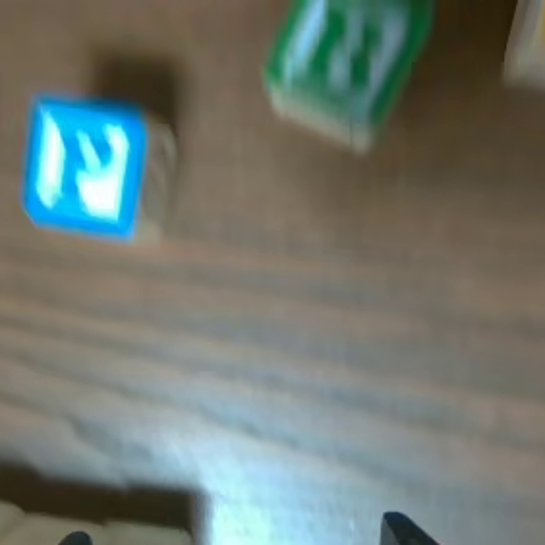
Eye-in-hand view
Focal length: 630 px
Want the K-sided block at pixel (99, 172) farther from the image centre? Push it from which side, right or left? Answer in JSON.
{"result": "right"}

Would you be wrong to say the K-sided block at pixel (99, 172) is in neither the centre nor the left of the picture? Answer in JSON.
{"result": "yes"}

